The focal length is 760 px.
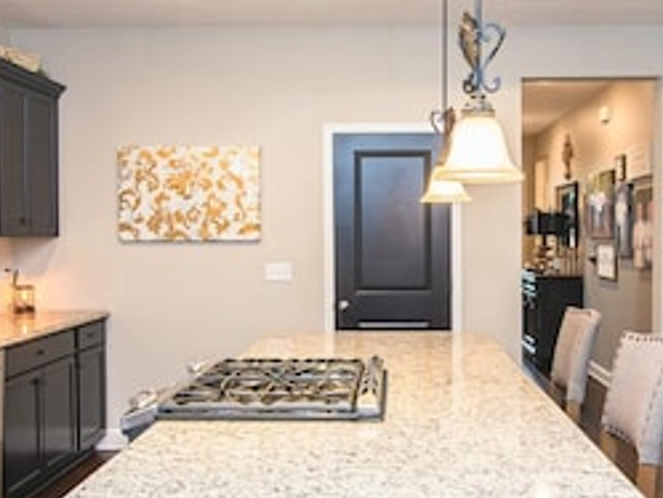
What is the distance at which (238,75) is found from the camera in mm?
4869

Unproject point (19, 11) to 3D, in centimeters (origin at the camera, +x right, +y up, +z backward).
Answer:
(-180, 139, -457)

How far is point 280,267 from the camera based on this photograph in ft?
15.9

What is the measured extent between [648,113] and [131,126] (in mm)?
3615

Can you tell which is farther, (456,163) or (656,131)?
(656,131)

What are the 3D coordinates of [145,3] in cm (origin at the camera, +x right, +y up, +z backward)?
(-104, 139, -436)

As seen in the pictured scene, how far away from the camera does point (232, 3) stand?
4330 millimetres

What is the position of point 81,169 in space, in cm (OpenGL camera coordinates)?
(-157, 51, -496)

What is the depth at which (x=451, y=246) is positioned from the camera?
15.5 feet

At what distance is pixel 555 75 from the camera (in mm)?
4657

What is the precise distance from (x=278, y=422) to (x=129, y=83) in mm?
3587

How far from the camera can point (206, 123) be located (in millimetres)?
4888

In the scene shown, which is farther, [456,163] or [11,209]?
[11,209]

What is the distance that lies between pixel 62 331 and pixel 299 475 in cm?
316

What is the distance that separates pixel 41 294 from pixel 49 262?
21 cm

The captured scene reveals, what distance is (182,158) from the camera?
4891 mm

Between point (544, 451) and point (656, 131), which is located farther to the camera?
point (656, 131)

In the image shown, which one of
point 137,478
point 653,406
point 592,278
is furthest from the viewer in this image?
point 592,278

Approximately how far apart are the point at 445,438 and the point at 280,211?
129 inches

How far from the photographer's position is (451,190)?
9.79 ft

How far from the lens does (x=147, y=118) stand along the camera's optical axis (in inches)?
193

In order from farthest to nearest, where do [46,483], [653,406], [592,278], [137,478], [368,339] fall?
[592,278], [46,483], [368,339], [653,406], [137,478]

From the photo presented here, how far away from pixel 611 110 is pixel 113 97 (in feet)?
13.5
